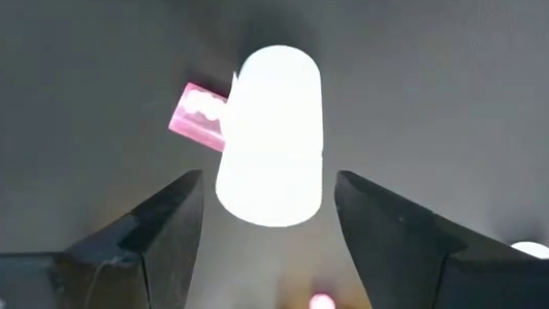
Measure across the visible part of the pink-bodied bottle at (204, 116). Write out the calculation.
Real size ≈ 2.3 cm
Opposite edges: (194, 141), (215, 93)
Size in the image = √((215 - 194)² + (141 - 93)²) = 52 px
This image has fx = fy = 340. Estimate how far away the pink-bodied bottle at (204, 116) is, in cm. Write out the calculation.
Depth = focal length × real size / size in the image = 340 × 2.3 / 52 = 15.0 cm
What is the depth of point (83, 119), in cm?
18.5
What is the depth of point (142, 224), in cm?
6.9
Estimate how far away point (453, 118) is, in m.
0.145
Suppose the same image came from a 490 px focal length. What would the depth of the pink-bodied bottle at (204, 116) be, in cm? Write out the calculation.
Depth = focal length × real size / size in the image = 490 × 2.3 / 52 = 21.7 cm
